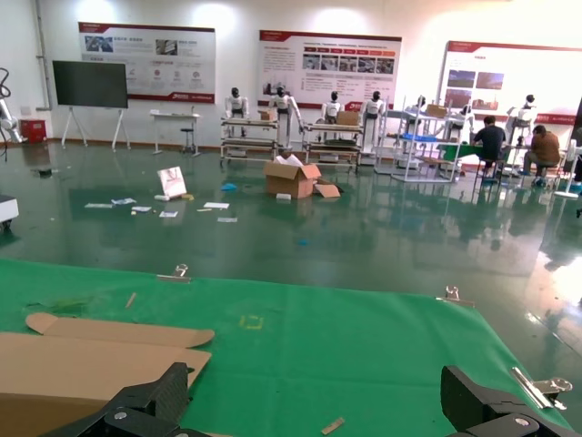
Verify: the spot at (240, 228) has smaller depth from the camera than the spot at (366, 218). Yes or no? -> Yes.
I want to know how far the spot at (81, 195) is from the camera. Round it. Spell it out. -> Four hundred nine centimetres.
If you measured from the camera, would the spot at (65, 320) or the spot at (113, 43) be closer? -> The spot at (65, 320).
Is the spot at (320, 211) nearer to the point the photo was taken from than the spot at (375, 379)? Yes or no? -> No.
